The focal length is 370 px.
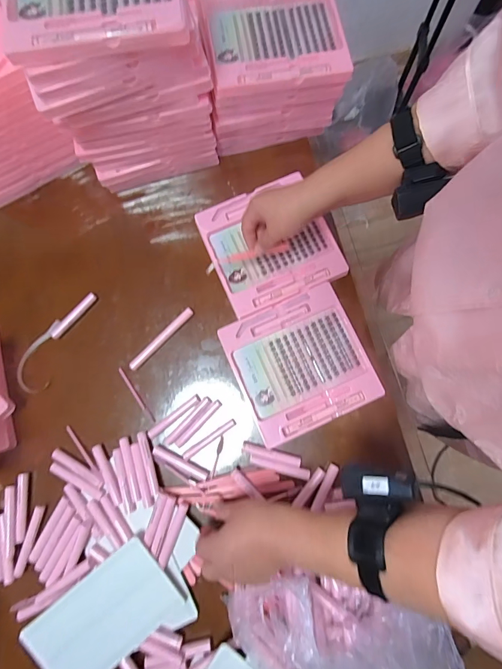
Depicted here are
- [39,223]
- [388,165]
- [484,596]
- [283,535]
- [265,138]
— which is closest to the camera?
[484,596]

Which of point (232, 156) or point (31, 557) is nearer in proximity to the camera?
point (31, 557)

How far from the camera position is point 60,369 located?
1.920ft

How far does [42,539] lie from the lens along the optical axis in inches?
21.79

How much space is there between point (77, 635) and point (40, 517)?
0.152 m

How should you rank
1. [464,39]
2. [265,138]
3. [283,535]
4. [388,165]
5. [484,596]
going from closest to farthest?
[484,596], [388,165], [283,535], [265,138], [464,39]

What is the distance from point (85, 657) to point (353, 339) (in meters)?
0.540

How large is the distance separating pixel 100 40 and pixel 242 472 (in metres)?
0.559

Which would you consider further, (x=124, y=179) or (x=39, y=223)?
(x=39, y=223)

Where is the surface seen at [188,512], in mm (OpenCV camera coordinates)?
(-85, 242, 541)

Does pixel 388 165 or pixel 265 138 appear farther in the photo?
pixel 265 138

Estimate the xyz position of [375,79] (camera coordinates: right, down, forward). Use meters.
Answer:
(0.474, -0.967, 1.296)

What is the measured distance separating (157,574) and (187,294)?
1.271ft

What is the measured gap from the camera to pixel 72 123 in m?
0.457

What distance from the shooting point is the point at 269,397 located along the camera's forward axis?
569mm

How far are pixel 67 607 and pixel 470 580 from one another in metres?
0.476

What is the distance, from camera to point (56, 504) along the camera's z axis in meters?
0.560

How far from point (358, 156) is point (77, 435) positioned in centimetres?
54.1

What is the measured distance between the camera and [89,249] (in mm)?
682

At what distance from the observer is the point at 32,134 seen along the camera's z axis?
0.538 meters

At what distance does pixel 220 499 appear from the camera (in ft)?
1.795

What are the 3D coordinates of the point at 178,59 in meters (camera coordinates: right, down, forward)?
(-0.086, -0.327, 0.411)

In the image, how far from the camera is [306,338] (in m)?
0.577
